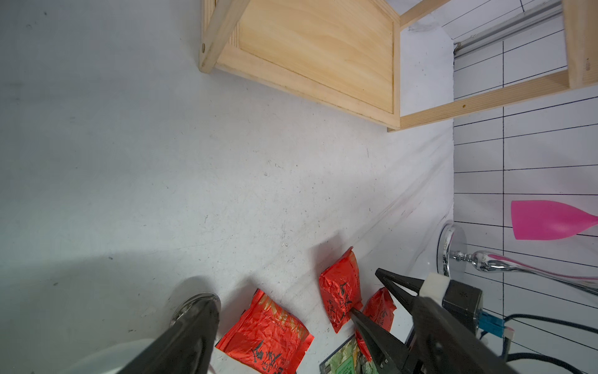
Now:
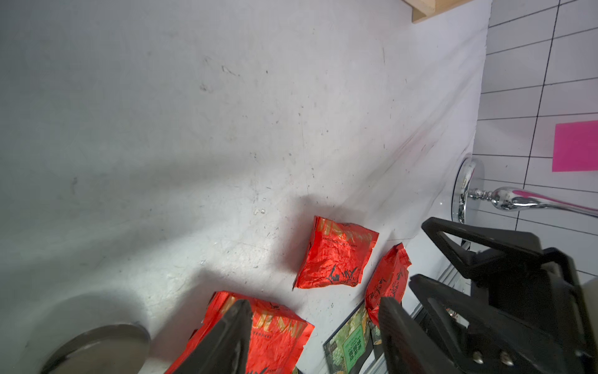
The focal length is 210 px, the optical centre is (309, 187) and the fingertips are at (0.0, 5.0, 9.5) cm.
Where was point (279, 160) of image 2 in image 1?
[299, 214]
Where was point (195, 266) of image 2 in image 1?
[246, 273]
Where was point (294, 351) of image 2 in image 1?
[298, 352]
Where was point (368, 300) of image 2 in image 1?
[358, 332]
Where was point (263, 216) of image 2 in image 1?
[286, 248]
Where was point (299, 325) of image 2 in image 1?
[304, 331]
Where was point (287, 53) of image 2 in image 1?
[308, 155]
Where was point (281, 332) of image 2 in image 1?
[292, 330]
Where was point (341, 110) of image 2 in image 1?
[339, 185]
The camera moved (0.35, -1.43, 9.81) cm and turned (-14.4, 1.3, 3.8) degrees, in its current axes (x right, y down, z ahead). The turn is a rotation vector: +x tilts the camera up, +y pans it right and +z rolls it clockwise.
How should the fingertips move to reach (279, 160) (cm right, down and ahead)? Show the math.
In image 1: (299, 214)
Lens distortion: small
Corrected for the turn = (299, 214) rotated by (14.4, -1.3, -3.8) degrees = (294, 162)
Shift in x = 294 - 279 = 15 px
Pixels from centre = 294 - 309 = -15 px
Depth = (focal length * move right - pixels from centre * move ahead) / shift = (210 * 0.35 - (-15) * 9.81) / 15 = (73.5 - (-147.15)) / 15 = 220.65 / 15 = 14.7 cm
Right of the camera = (x - centre x) * depth / focal length = (279 - 309) * 14.7 / 210 = -2.1 cm
Down from the camera = (y - centre y) * depth / focal length = (160 - 187) * 14.7 / 210 = -1.9 cm
Offset = (right, down, depth) - fingertips = (-2.1, -1.9, 14.7) - (0.0, 5.0, 9.5) = (-2.1, -6.9, 5.2) cm
Between the fingers? no
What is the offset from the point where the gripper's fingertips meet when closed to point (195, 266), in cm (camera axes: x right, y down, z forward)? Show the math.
In image 1: (246, 273)
Lens distortion: small
Corrected for the turn = (246, 273) rotated by (14.4, -1.3, -3.8) degrees = (249, 220)
Shift in x = 249 - 195 = 54 px
Pixels from centre = 249 - 309 = -60 px
Depth = (focal length * move right - pixels from centre * move ahead) / shift = (210 * 0.35 - (-60) * 9.81) / 54 = (73.5 - (-588.6)) / 54 = 662.1 / 54 = 12.3 cm
Right of the camera: about -6.7 cm
Down from the camera: about 4.3 cm
Offset = (right, down, depth) - fingertips = (-6.7, 4.3, 12.3) - (0.0, 5.0, 9.5) = (-6.7, -0.7, 2.8) cm
Between the fingers? no
